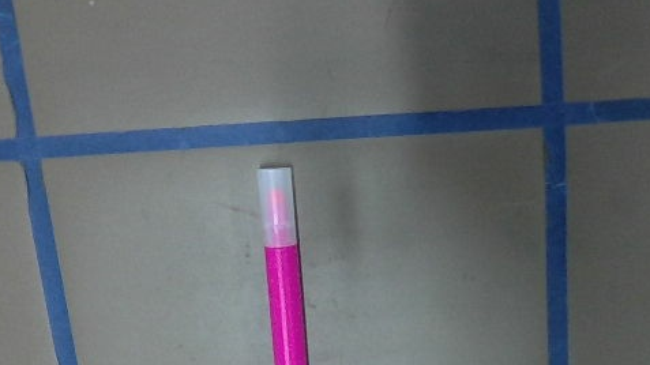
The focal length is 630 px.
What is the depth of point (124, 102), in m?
0.284
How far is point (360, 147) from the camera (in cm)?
29.0
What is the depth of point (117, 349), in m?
0.309
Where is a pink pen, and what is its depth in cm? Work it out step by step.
Position in the image: (288, 307)
Edges: (269, 305), (303, 302)
Size in the image = sqrt((303 - 269)**2 + (305 - 302)**2) = 34 px
Real size ~ 1.6 cm
Depth = focal length * real size / size in the image = 630 * 1.6 / 34 = 29.6 cm
